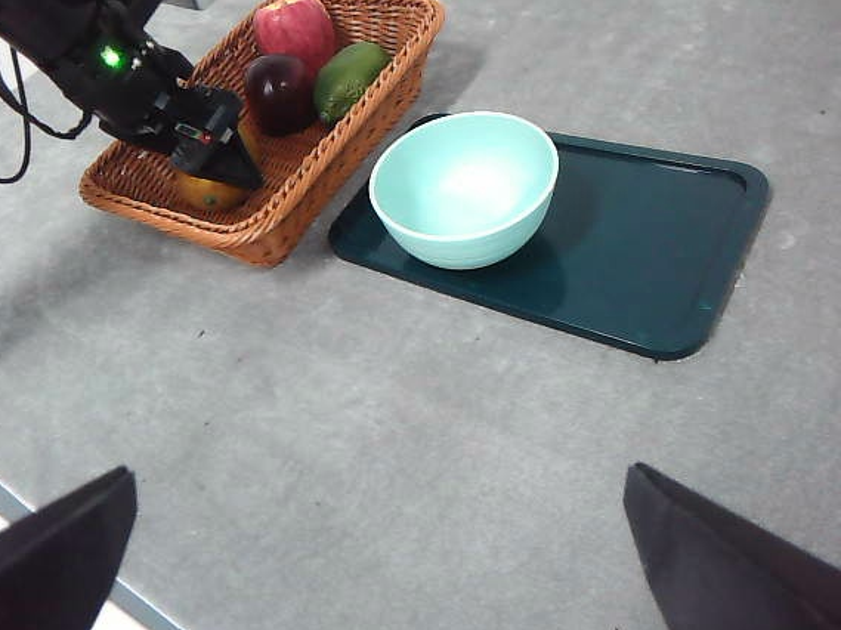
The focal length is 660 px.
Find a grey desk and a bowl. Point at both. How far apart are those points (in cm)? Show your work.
Grey desk: at (339, 462), depth ~ 38.5 cm
Bowl: at (464, 187), depth ~ 47.1 cm
Offset across the image ~ 19.6 cm
Depth offset = 47.1 - 38.5 = 8.6 cm
Straight-line distance = sqrt(offset across the image**2 + depth offset**2) = sqrt(19.6**2 + 8.6**2) = 21.4 cm
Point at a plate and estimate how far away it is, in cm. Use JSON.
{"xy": [633, 256], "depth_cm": 41.9}
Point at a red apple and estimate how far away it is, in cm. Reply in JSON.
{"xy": [296, 31], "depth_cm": 56.3}
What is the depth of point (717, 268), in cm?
39.7
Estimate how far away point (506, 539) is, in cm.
33.7
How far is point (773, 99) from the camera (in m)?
0.48
